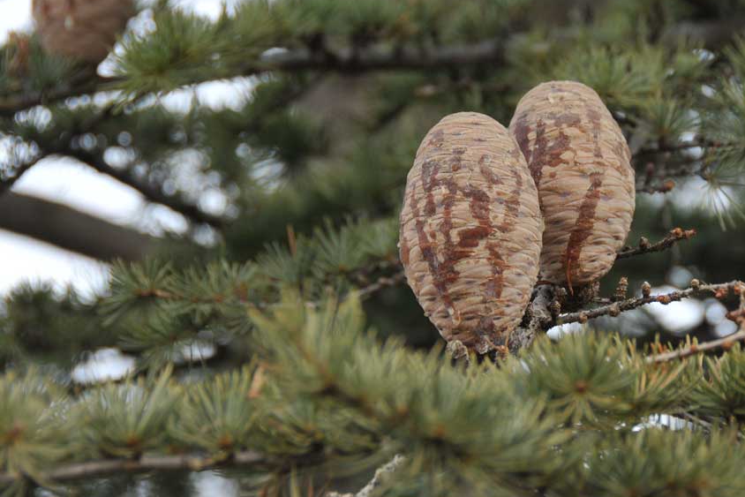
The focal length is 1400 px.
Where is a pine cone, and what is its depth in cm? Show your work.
Location: (470, 230)
Edges: (464, 113), (477, 350)
Size in pixels = sqrt((477 - 464)^2 + (350 - 113)^2) = 237 px
Physical size: about 9.0 cm
Distance from the camera = focal length * physical size / size in pixels = 1400 * 9.0 / 237 = 53.2 cm
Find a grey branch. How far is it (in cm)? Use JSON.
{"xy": [650, 299], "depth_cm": 53.0}
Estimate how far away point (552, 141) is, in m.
0.570
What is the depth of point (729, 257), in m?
1.121
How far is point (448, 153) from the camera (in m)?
0.540
